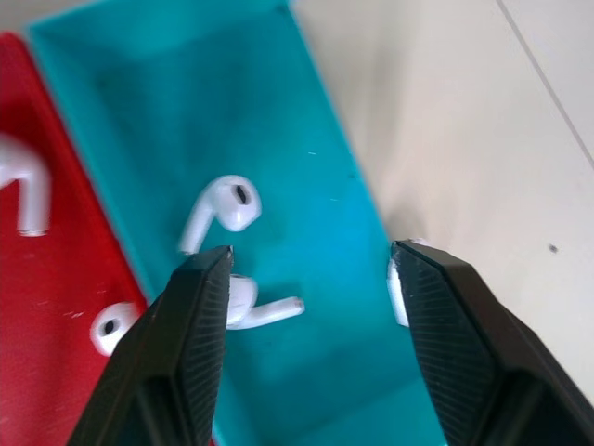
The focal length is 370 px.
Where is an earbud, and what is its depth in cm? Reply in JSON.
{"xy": [229, 199], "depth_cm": 14.0}
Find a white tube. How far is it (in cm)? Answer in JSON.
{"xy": [290, 307], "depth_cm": 15.2}
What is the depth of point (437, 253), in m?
0.089
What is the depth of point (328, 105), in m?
0.159
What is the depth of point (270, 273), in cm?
15.7
